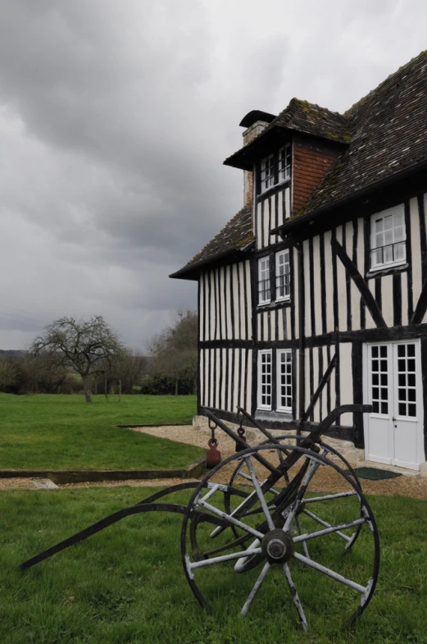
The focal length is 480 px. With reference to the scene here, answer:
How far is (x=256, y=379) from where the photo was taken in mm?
12875

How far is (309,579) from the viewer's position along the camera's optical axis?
363 centimetres

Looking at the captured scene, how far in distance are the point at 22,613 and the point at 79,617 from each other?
0.37m

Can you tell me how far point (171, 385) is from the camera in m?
35.7

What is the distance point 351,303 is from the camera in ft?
31.9

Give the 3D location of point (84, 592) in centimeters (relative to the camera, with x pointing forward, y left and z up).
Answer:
(339, 91, -190)

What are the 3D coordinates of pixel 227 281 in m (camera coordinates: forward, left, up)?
(14.02, -0.40, 1.16)

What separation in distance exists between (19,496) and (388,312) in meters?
6.75

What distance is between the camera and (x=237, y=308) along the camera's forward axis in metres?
13.6

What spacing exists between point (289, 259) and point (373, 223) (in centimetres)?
261

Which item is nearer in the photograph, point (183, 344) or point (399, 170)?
point (399, 170)

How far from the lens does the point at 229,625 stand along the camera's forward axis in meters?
2.96

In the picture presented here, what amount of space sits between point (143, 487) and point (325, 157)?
8850 millimetres

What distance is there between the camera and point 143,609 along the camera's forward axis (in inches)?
125

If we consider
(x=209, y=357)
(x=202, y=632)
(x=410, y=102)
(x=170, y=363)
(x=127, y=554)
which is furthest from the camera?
(x=170, y=363)

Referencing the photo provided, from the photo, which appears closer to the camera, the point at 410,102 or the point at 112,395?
the point at 410,102

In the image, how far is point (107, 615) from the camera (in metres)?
3.14

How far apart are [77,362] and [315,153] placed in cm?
2053

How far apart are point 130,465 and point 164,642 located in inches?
260

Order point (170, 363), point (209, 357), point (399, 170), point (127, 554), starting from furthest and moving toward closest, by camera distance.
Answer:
point (170, 363) → point (209, 357) → point (399, 170) → point (127, 554)

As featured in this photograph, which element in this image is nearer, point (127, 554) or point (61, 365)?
point (127, 554)

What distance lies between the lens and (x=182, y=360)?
35.5m

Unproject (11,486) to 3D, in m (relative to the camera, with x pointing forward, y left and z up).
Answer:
(7.13, 2.97, -2.43)
